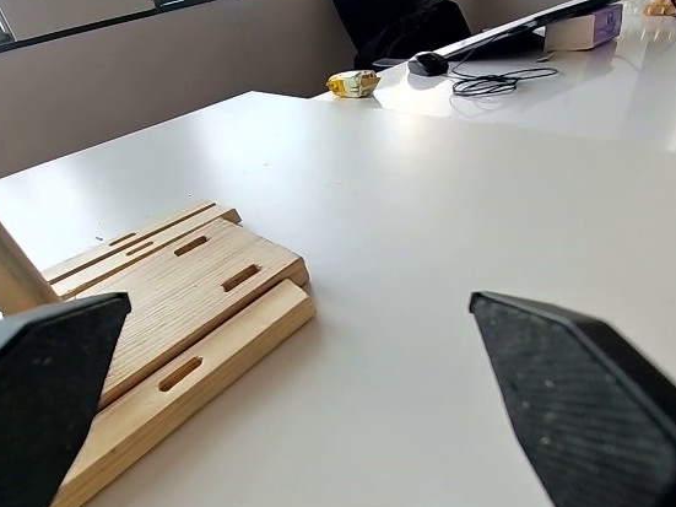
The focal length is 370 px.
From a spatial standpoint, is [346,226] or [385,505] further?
[346,226]

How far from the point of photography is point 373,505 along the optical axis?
175mm

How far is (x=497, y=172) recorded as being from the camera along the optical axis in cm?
43.8

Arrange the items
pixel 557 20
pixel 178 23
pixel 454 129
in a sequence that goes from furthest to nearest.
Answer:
pixel 178 23 > pixel 557 20 > pixel 454 129

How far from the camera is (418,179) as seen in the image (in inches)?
17.75

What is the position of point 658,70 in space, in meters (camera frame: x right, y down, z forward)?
(0.508, -0.289, 0.649)

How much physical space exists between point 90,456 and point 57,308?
0.565 feet

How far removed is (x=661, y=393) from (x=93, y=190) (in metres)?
0.689

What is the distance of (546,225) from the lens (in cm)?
34.4

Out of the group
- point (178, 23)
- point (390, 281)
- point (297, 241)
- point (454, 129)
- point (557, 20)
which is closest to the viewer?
point (390, 281)

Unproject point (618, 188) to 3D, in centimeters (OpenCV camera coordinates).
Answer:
(26.3, -6.0, 37.8)

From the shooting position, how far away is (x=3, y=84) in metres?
1.096

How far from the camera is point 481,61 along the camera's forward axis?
2.787ft

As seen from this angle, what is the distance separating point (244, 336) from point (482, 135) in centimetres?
43.9

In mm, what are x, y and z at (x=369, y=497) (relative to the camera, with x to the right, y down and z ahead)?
(16, 121, 178)

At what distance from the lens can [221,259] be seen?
1.079 ft

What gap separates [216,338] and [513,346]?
212 millimetres

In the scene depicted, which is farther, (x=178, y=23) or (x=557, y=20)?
(x=178, y=23)

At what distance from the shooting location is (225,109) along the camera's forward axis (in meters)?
0.868

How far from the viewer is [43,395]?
6.0cm

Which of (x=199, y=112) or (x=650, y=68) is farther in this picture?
(x=199, y=112)

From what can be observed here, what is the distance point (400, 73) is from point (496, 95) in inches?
11.91

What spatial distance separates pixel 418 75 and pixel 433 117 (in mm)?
282
